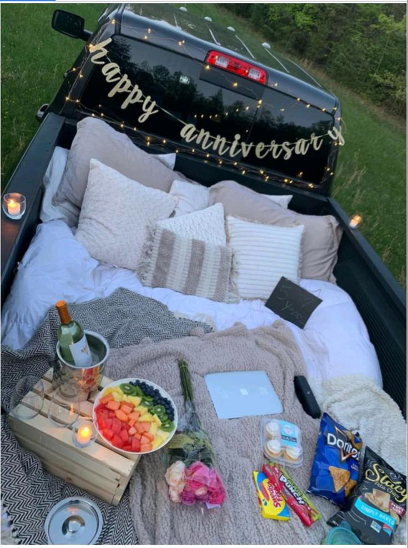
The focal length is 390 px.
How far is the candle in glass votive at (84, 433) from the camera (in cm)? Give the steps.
Edges: (83, 418), (83, 447)
Actual size across the line of sight ≈ 7.8 cm
Size in the image = 447 - 418 = 29 px
Depth = focal length × actual size / size in the image = 390 × 7.8 / 29 = 104.9 cm
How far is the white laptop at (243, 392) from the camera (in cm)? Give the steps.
Edges: (210, 397), (275, 390)
Actual size across the line of sight ≈ 25.4 cm
Size in the image = √((275 - 210)² + (397 - 390)²) = 65 px
Depth = focal length × actual size / size in the image = 390 × 25.4 / 65 = 152.4 cm
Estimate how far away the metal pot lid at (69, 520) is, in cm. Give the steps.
Edges: (44, 521), (103, 521)
Actual size across the line of sight ≈ 15.3 cm
Size in the image = 103 - 44 = 59 px
Depth = focal length × actual size / size in the image = 390 × 15.3 / 59 = 101.1 cm
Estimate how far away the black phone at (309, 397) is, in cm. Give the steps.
Edges: (295, 375), (317, 419)
Actual size across the line of sight ≈ 19.5 cm
Size in the image = √((317 - 295)² + (419 - 375)²) = 49 px
Depth = focal length × actual size / size in the image = 390 × 19.5 / 49 = 155.2 cm
